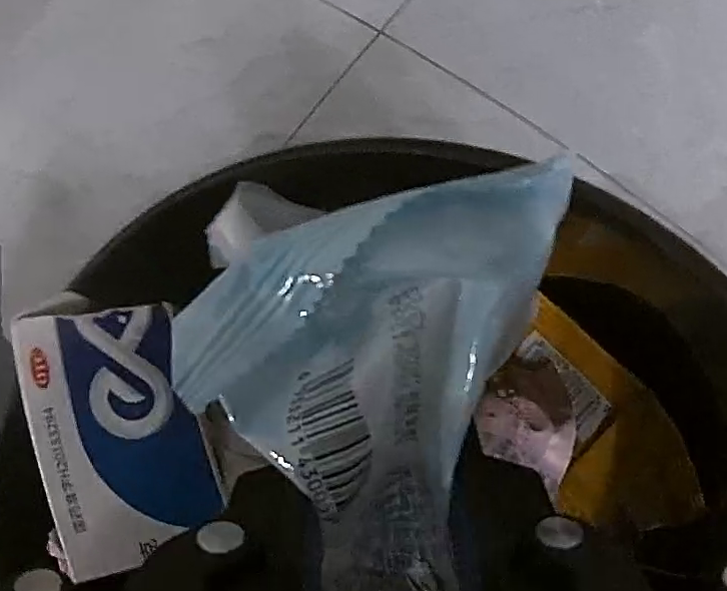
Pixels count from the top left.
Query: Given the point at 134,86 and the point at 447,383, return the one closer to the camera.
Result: The point at 447,383.
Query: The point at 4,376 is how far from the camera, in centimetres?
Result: 37.9 centimetres.
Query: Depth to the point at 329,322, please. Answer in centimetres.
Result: 10.0 centimetres.
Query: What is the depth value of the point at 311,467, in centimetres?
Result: 9.8 centimetres.
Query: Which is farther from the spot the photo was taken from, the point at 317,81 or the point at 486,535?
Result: The point at 317,81.
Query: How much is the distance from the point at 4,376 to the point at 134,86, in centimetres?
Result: 41.3 centimetres.
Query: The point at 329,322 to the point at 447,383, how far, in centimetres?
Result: 2.1 centimetres.
